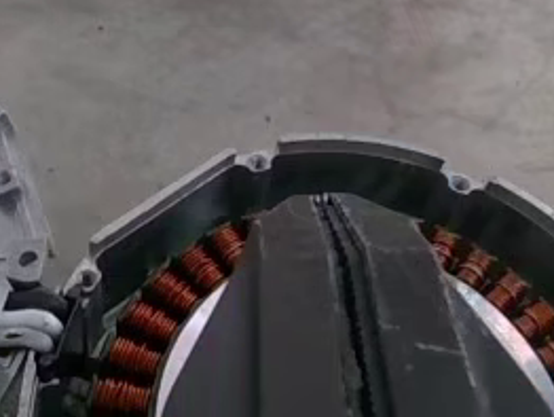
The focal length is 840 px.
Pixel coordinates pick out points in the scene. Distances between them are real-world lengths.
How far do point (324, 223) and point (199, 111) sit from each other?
3.20 inches

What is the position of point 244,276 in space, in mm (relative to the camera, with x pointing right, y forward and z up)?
(-3, 81, -7)

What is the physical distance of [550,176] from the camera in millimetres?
173

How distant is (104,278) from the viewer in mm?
121

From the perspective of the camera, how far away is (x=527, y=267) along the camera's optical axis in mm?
137

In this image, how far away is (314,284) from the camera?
0.246ft

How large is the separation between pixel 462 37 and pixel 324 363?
0.465 ft

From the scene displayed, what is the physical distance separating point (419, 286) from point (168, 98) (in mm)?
103

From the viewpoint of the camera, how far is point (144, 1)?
0.600ft

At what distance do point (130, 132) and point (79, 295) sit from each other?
0.055 metres

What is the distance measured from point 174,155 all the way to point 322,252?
0.278ft

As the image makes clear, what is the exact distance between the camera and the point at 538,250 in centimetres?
13.5

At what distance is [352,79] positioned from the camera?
0.180 meters

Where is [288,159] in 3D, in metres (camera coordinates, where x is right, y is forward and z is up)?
(0.002, 0.132, 0.008)

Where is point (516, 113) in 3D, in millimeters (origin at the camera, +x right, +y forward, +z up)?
(51, 181, 20)

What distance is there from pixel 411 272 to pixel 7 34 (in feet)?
0.403

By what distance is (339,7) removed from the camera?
0.628 feet

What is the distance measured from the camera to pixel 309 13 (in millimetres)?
188
